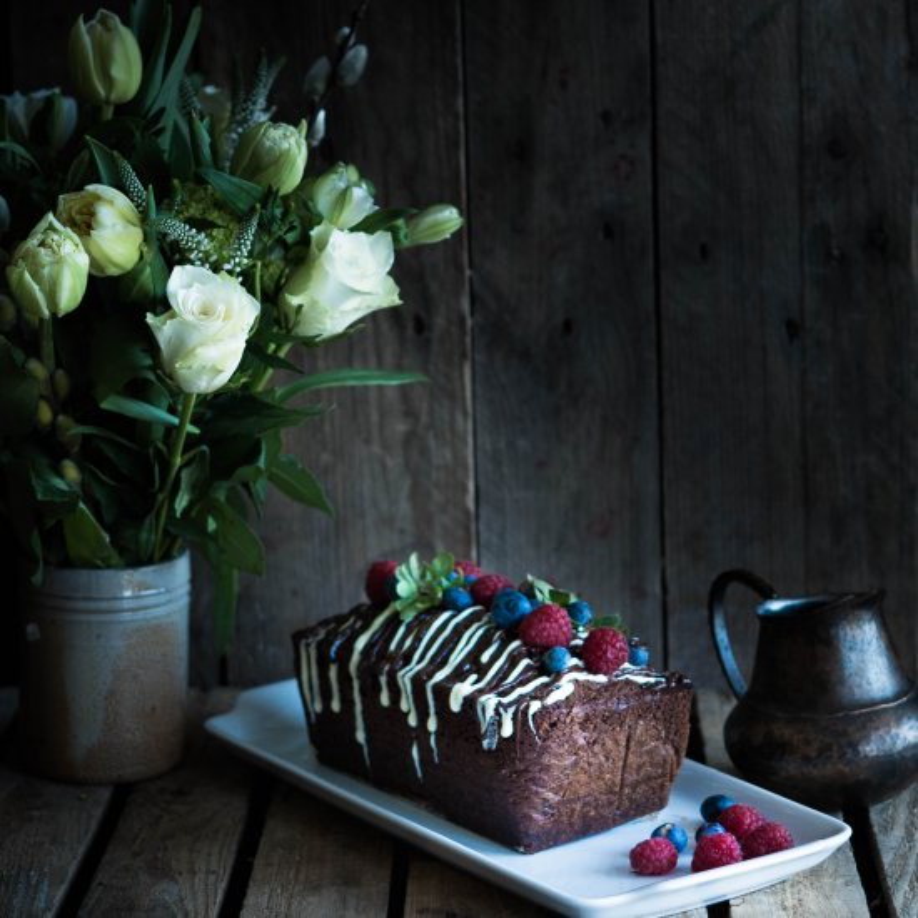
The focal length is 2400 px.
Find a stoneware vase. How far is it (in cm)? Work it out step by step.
Position in the image: (105, 671)
Endpoints: (85, 781), (126, 568)
Size in the image = sqrt((126 - 85)^2 + (781 - 568)^2) = 217 px
Actual size: about 11.5 cm
Distance = focal length * actual size / size in the image = 2400 * 11.5 / 217 = 127.2 cm
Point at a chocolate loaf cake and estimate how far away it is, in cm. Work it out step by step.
Position in the image: (491, 715)
Endpoints: (297, 658), (678, 765)
Size in the image = sqrt((678 - 297)^2 + (765 - 658)^2) = 396 px
Actual size: about 19.6 cm
Distance = focal length * actual size / size in the image = 2400 * 19.6 / 396 = 118.8 cm
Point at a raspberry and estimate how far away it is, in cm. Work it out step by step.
Position in the image: (546, 628)
Endpoints: (519, 631), (569, 625)
Size in the image = sqrt((569 - 519)^2 + (631 - 625)^2) = 50 px
Actual size: about 2.5 cm
Distance = focal length * actual size / size in the image = 2400 * 2.5 / 50 = 120.0 cm
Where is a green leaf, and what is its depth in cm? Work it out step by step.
Position in the image: (346, 381)
Endpoints: (276, 389), (423, 374)
Size in the image = sqrt((423 - 276)^2 + (389 - 374)^2) = 148 px
Actual size: about 7.9 cm
Distance = focal length * actual size / size in the image = 2400 * 7.9 / 148 = 128.1 cm
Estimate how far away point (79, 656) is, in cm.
126.1
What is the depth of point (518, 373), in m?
1.416
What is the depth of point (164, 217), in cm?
116.2
